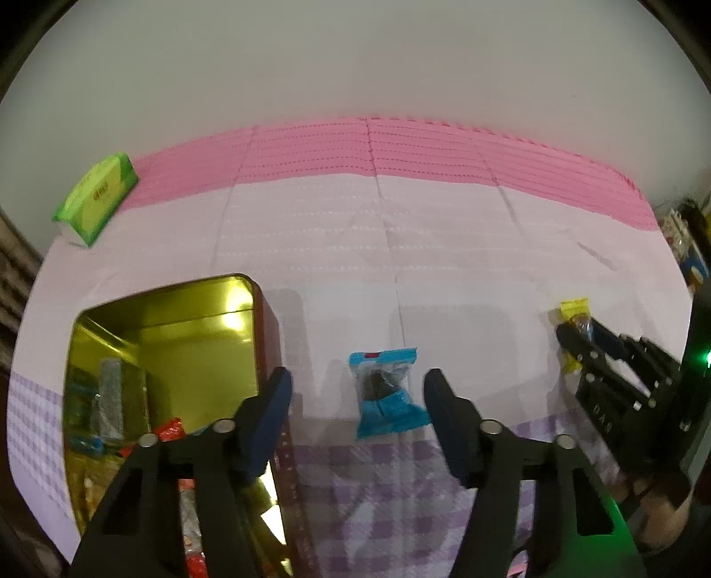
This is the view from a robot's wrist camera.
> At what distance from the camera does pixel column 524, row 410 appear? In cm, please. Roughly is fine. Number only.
16
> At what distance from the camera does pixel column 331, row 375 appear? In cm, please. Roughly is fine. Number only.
17
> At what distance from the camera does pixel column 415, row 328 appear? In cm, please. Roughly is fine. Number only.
19
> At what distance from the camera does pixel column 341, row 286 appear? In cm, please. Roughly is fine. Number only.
20
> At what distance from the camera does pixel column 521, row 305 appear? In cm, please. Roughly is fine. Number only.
19
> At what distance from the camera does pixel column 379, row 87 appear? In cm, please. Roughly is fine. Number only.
28
